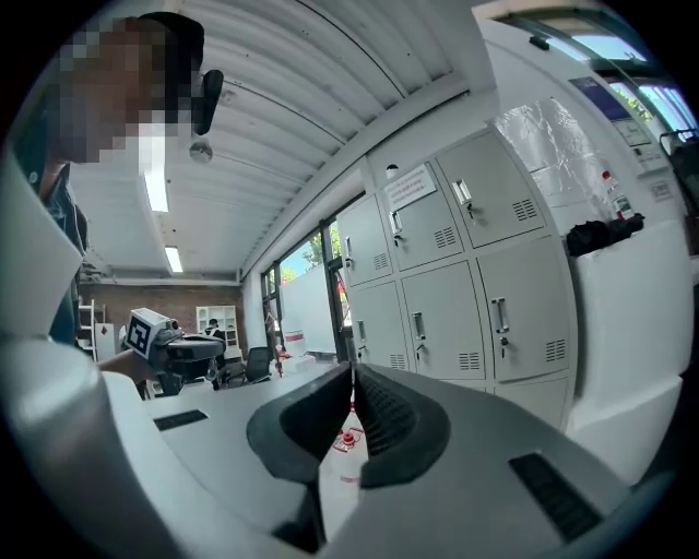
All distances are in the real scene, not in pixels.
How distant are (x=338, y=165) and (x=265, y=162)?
0.802 metres

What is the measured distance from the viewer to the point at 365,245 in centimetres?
82.1

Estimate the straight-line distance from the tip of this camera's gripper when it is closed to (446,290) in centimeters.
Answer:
57.1

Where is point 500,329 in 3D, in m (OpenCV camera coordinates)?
(0.484, 0.156, 0.421)

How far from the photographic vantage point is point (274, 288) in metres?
3.527

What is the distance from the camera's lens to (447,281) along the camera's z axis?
55.5 cm

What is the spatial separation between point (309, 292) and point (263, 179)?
5.527 feet

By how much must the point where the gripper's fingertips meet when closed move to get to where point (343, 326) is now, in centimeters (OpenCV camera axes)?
(-10.6, 51.7, 190.9)

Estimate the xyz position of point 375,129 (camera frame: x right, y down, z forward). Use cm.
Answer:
(21.3, -143.8, 122.6)

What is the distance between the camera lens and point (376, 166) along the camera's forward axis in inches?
53.69

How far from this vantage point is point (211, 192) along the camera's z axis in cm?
155.8

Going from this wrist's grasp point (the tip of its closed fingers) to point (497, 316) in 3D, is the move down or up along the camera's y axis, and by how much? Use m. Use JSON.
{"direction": "down", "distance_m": 0.060}

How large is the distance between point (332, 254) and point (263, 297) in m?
2.748

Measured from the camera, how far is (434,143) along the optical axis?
986 millimetres

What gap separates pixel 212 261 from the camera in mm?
3267

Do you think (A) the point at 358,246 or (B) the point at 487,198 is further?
(A) the point at 358,246

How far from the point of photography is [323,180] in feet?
5.587

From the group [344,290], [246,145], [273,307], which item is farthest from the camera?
[273,307]

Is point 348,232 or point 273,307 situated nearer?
point 348,232

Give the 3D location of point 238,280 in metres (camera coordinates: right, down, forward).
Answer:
(-3.256, -0.039, 4.179)

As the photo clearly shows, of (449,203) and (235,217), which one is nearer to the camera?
(449,203)

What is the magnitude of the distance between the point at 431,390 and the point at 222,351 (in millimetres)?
352

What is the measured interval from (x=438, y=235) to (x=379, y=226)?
28.6 centimetres

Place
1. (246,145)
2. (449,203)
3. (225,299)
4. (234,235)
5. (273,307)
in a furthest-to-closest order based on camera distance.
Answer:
1. (225,299)
2. (273,307)
3. (234,235)
4. (246,145)
5. (449,203)

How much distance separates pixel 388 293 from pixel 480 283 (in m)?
0.370

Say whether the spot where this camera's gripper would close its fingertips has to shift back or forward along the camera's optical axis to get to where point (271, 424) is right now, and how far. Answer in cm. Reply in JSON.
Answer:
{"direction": "back", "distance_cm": 6.2}

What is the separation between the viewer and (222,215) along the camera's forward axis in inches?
79.89
